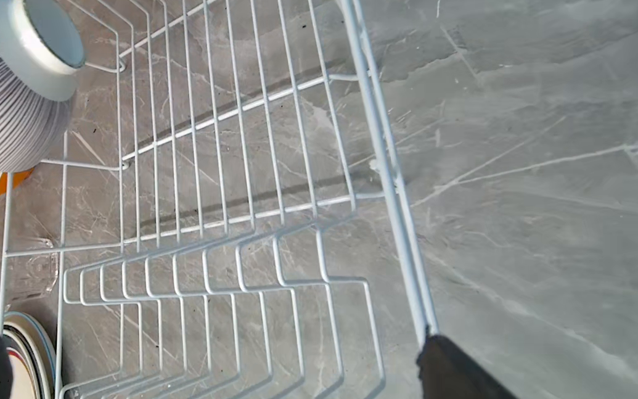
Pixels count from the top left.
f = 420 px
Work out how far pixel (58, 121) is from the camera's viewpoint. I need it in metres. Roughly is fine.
~0.20 metres
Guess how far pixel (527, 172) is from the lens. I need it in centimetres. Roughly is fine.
~27 centimetres
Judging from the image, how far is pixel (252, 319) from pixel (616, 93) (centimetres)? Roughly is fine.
~26 centimetres
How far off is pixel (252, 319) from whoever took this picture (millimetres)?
~340 millimetres
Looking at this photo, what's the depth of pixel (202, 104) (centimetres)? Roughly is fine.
~38 centimetres
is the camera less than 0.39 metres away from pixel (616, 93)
yes
